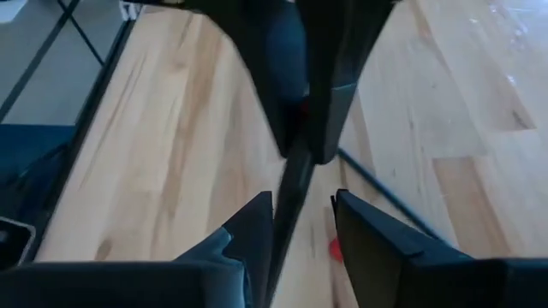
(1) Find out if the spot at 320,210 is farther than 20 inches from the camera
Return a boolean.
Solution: false
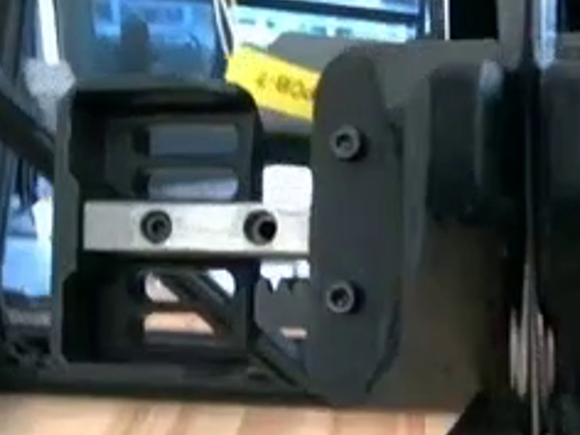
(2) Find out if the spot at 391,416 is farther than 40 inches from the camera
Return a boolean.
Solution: false
